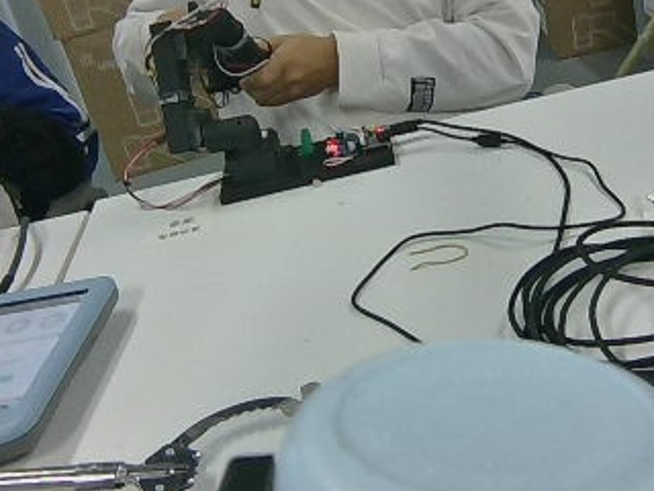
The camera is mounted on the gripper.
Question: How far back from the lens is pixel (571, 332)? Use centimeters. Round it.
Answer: 71 cm

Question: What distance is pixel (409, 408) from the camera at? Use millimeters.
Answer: 131 mm

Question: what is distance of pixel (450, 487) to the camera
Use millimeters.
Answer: 113 mm

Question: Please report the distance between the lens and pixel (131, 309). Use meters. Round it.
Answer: 0.91 m

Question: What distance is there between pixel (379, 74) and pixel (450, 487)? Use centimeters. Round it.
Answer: 110 cm

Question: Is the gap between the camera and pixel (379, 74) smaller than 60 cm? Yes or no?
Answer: no

